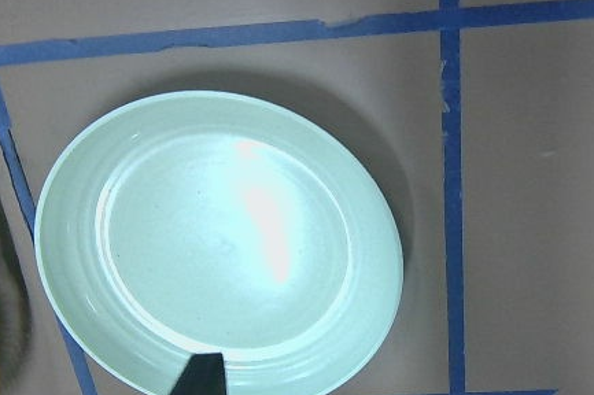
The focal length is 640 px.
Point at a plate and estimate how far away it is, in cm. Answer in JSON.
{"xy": [210, 224], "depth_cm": 35.3}
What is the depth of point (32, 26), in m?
0.32
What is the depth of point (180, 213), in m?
0.35
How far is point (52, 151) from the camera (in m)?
0.34
